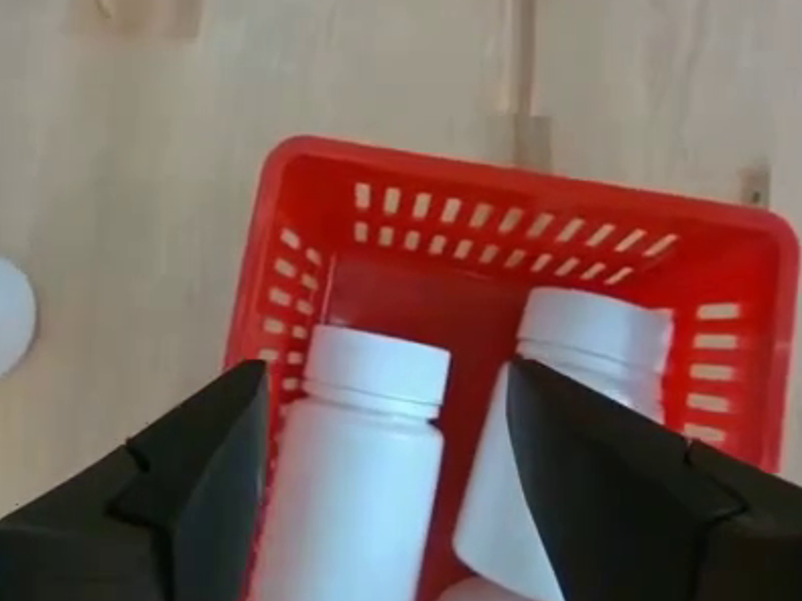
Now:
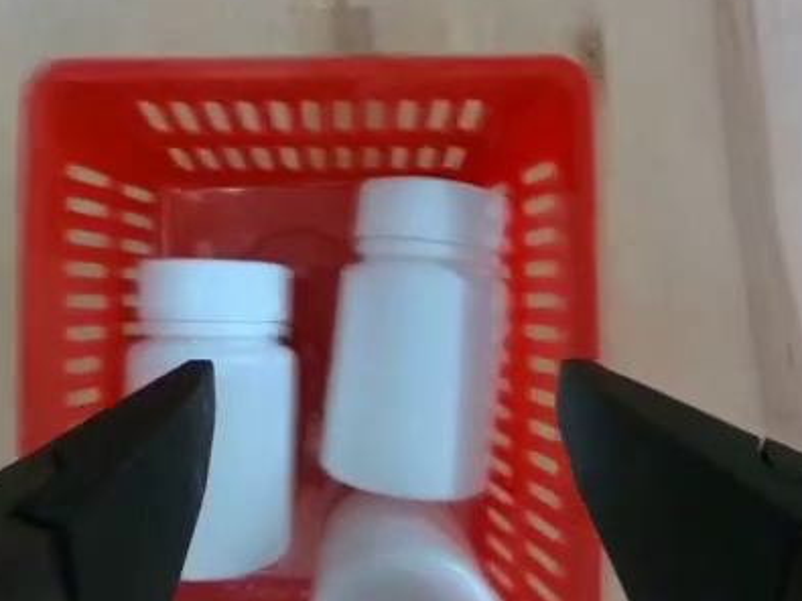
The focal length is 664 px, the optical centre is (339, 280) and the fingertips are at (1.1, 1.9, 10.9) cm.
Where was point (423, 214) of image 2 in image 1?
[596, 329]
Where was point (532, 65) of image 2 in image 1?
[746, 215]
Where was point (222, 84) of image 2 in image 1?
[438, 180]
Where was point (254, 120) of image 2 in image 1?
[450, 214]
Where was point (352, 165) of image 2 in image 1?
[516, 265]
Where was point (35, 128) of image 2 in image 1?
[270, 194]
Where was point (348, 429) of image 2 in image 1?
[486, 522]
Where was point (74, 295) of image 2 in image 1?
[263, 349]
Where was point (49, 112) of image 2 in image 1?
[283, 181]
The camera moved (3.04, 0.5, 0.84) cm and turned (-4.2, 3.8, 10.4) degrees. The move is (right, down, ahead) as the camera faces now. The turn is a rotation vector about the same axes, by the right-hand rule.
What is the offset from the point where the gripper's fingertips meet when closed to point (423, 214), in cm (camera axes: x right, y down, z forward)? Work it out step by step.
Match in image 1: (596, 329)
Lens distortion: small
Corrected for the turn = (596, 329) rotated by (4.2, -3.8, -10.4) degrees = (547, 238)
Parallax in x = 547 − 423 = 124 px
Pixels from centre = 547 − 339 = 208 px
Depth = (focal length × move right − pixels from centre × move ahead) ÷ parallax = (664 × 3.04 − 208 × 0.84) ÷ 124 = (2018.56 − 174.72) ÷ 124 = 1843.84 ÷ 124 = 14.9 cm
Right of the camera = (x − centre x) × depth ÷ focal length = (423 − 339) × 14.9 ÷ 664 = 1.9 cm
Down from the camera = (y − centre y) × depth ÷ focal length = (214 − 280) × 14.9 ÷ 664 = -1.5 cm
From the fingertips = (right, down, depth) − fingertips = (1.9, -1.5, 14.9) − (1.1, 1.9, 10.9) = (0.8, -3.4, 4.0) cm
Between the fingers? no
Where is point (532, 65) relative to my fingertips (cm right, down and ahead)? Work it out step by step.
Match in image 1: (746, 215)
Lens distortion: small
Corrected for the turn = (746, 215) rotated by (4.2, -3.8, -10.4) degrees = (671, 102)
Parallax in x = 671 − 532 = 139 px
Pixels from centre = 671 − 339 = 332 px
Depth = (focal length × move right − pixels from centre × move ahead) ÷ parallax = (664 × 3.04 − 332 × 0.84) ÷ 139 = (2018.56 − 278.88) ÷ 139 = 1739.68 ÷ 139 = 12.5 cm
Right of the camera = (x − centre x) × depth ÷ focal length = (532 − 339) × 12.5 ÷ 664 = 3.6 cm
Down from the camera = (y − centre y) × depth ÷ focal length = (65 − 280) × 12.5 ÷ 664 = -4.0 cm
From the fingertips = (right, down, depth) − fingertips = (3.6, -4.0, 12.5) − (1.1, 1.9, 10.9) = (2.5, -5.9, 1.6) cm
Between the fingers? no
